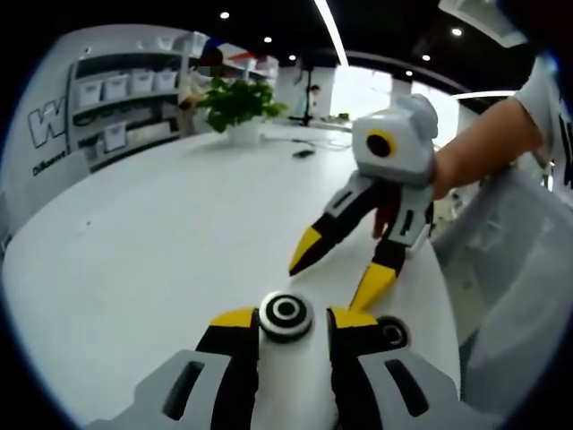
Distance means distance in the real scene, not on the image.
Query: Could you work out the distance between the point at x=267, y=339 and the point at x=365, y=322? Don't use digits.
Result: Eight centimetres
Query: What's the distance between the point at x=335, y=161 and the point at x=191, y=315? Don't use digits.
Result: Fifty-eight centimetres
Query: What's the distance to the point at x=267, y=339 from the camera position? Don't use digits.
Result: Thirteen centimetres
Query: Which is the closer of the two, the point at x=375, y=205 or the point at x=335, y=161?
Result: The point at x=375, y=205
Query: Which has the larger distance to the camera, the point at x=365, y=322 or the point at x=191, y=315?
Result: The point at x=191, y=315
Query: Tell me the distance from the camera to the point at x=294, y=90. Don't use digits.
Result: Three hundred eighty-seven centimetres
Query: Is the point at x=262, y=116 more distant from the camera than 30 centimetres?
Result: Yes
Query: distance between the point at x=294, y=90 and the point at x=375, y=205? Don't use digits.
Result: Four hundred eighty-five centimetres
